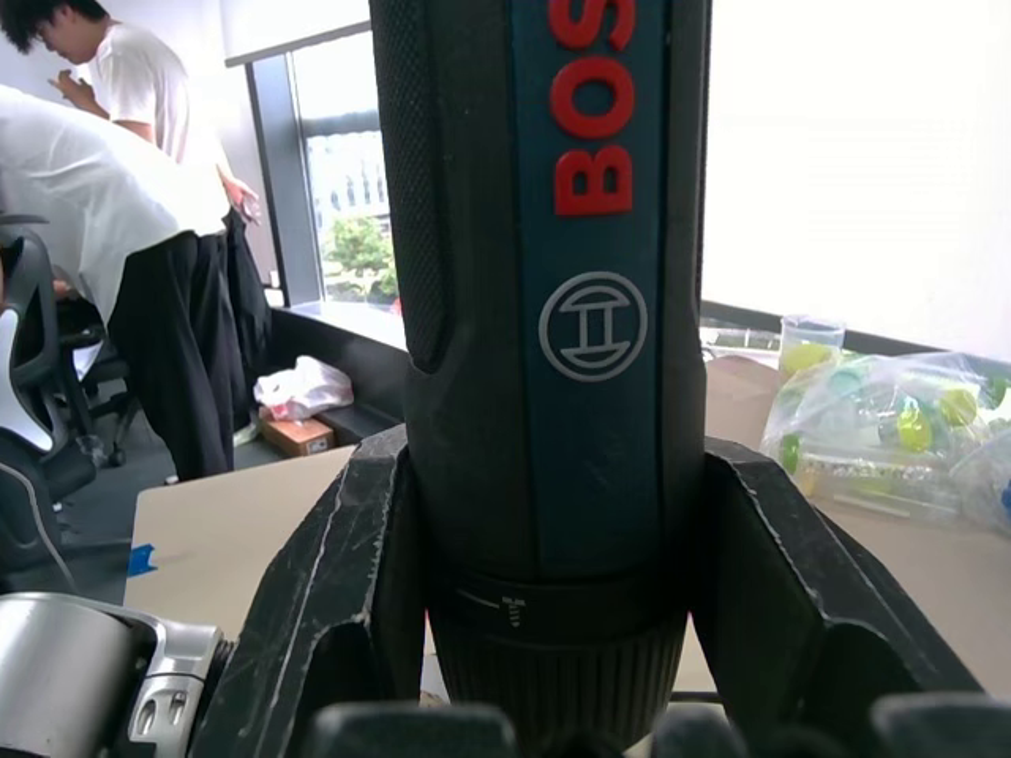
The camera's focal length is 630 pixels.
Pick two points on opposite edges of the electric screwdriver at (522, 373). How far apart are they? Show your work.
Actual span ≈ 3.2 cm
Endpoints: (409, 373), (703, 373)
Span in pixels = 703 − 409 = 294 px
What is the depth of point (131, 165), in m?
1.180
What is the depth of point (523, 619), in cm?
7.4
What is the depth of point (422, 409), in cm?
6.9
